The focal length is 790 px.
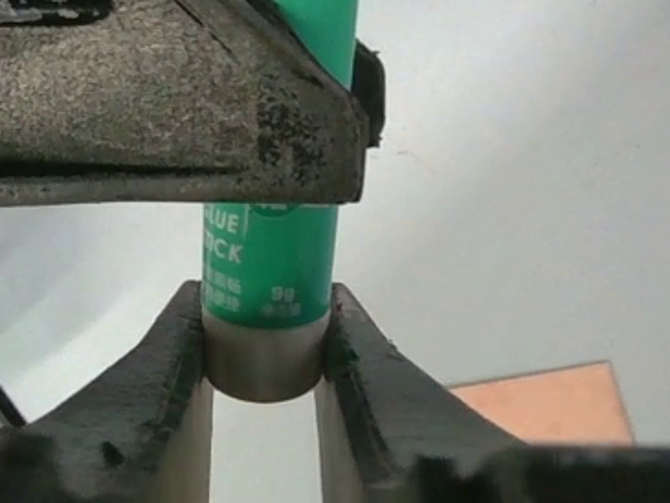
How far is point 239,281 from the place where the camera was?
0.112 meters

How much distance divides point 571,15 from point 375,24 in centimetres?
14.2

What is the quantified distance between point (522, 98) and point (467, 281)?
142 mm

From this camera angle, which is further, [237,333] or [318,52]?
[237,333]

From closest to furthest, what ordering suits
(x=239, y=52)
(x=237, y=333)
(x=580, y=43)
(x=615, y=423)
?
(x=239, y=52), (x=237, y=333), (x=615, y=423), (x=580, y=43)

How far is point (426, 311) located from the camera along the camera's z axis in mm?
511

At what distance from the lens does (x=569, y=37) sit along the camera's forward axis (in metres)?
0.575

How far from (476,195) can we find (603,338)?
0.120m

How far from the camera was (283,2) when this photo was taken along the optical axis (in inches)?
3.66

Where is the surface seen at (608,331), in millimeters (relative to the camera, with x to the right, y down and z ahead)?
(165, 48, 499)

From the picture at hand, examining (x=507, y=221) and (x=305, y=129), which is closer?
(x=305, y=129)

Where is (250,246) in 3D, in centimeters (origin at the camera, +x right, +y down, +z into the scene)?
(-1.2, -0.1, 10.9)

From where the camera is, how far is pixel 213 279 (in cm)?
11.5

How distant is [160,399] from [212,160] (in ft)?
0.094

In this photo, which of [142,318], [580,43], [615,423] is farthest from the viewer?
[580,43]

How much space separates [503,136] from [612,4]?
0.448ft

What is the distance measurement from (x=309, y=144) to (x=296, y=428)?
41.5 centimetres

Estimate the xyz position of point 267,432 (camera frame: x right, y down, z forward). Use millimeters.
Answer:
(-43, 110, 490)

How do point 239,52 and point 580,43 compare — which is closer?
point 239,52

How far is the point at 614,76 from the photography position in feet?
1.841

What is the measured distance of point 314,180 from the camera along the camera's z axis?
0.310ft

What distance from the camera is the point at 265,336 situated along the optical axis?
116 millimetres

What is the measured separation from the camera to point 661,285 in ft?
1.665
